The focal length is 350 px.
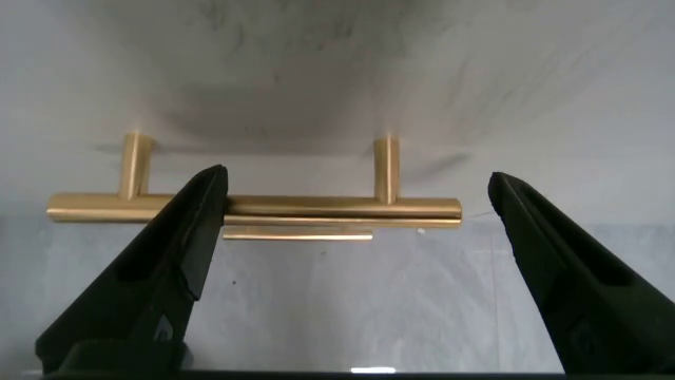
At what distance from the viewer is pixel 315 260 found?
0.520m

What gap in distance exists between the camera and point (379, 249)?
527 millimetres

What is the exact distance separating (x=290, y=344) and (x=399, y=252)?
0.684 ft

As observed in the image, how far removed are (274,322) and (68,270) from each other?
1.032 feet

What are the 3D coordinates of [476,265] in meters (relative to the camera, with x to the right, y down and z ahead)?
(0.217, 0.120, 0.529)

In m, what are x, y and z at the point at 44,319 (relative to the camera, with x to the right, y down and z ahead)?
(-0.418, 0.190, 0.490)

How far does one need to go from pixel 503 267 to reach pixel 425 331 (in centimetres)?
15.8

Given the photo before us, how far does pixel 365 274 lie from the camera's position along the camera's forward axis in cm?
51.8

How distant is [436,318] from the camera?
0.509m

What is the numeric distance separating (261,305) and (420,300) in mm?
236

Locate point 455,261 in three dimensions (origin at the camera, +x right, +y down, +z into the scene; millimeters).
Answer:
(184, 113, 528)

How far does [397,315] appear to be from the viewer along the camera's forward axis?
507 mm

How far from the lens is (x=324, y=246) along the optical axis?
20.68 inches

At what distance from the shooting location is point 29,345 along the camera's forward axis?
48.2 cm

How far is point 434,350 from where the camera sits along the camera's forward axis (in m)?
0.499

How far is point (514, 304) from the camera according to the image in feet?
1.699

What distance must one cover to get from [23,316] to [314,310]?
0.418 m

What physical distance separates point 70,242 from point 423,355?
1.801 feet
